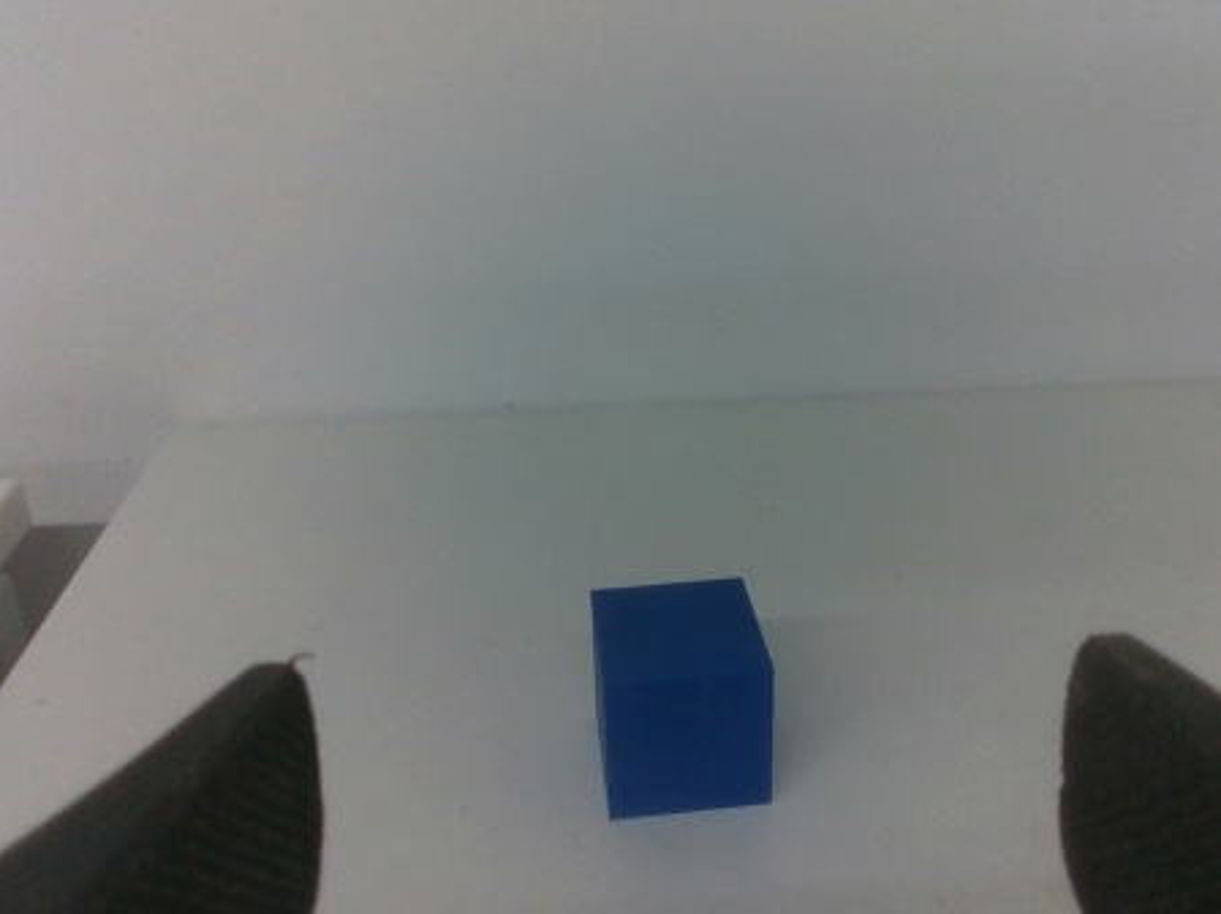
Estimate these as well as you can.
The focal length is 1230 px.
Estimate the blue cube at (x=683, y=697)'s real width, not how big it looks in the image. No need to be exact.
0.05 m

